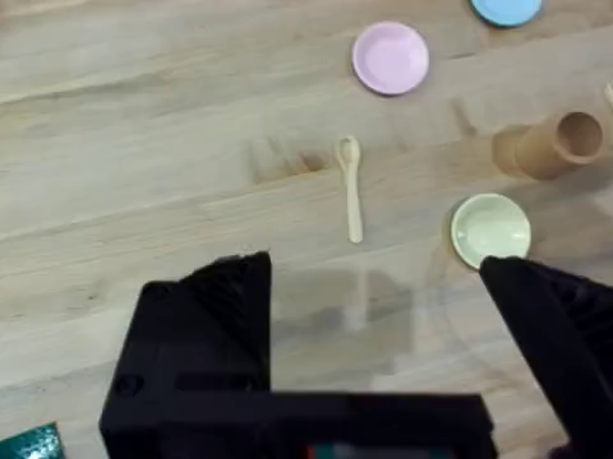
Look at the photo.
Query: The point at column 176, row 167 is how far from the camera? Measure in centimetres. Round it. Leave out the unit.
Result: 46
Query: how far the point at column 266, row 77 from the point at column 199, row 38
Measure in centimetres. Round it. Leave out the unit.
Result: 8
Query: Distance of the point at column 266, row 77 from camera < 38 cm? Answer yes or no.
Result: no
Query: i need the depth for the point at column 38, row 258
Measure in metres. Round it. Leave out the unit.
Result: 0.43
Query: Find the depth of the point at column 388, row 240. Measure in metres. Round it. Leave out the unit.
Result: 0.47
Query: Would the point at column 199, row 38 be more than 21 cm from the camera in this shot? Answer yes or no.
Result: yes
